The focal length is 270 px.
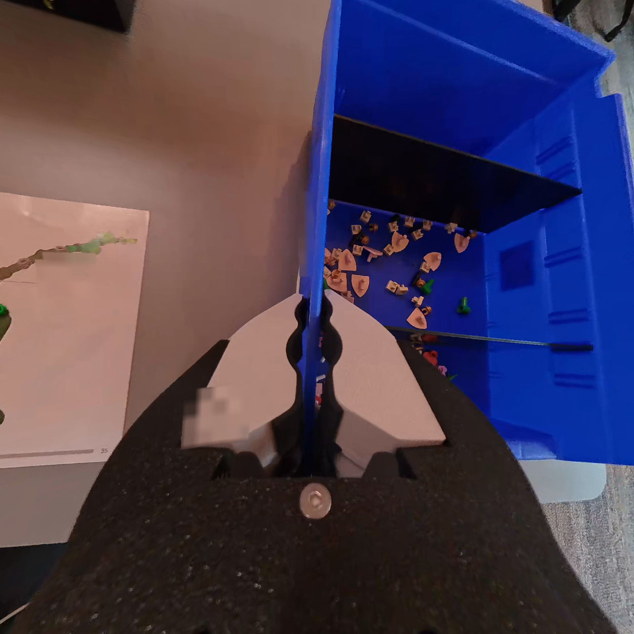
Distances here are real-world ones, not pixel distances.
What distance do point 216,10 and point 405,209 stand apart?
0.25 meters

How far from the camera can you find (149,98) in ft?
0.71

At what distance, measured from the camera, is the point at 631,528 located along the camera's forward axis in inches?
42.97

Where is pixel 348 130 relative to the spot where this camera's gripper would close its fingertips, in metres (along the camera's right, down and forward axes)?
(0.021, -0.105, 0.021)

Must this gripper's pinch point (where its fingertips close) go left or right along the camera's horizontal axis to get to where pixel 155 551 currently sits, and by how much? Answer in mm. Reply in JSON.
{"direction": "left", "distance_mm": 25}

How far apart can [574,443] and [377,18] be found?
1.051 ft

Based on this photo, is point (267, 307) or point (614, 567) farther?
point (614, 567)

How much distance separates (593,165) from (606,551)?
1.63 m

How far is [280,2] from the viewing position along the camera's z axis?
0.27 meters

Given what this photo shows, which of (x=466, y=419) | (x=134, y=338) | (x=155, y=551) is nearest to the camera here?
(x=155, y=551)

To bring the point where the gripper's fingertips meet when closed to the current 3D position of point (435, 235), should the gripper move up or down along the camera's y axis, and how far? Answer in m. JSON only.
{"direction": "up", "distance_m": 0.068}

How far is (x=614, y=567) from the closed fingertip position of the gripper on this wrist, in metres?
1.78

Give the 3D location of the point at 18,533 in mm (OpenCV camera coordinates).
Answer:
(-174, 127, 156)

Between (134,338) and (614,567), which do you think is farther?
(614,567)

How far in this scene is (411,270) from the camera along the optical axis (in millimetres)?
246

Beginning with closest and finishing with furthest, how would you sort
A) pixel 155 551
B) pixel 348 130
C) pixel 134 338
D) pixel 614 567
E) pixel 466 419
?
pixel 155 551, pixel 466 419, pixel 348 130, pixel 134 338, pixel 614 567

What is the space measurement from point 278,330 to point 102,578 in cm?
7.0

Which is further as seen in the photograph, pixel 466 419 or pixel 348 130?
pixel 348 130

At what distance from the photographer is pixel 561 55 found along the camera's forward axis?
193mm

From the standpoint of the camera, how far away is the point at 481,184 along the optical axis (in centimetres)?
20.4

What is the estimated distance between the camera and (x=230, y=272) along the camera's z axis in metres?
0.21

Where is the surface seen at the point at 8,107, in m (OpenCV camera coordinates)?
(-0.223, -0.151, 0.192)

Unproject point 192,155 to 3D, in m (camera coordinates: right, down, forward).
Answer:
(-0.103, -0.133, 0.219)

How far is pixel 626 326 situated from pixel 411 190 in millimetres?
170

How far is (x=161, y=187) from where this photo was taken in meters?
0.21

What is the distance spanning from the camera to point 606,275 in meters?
0.18
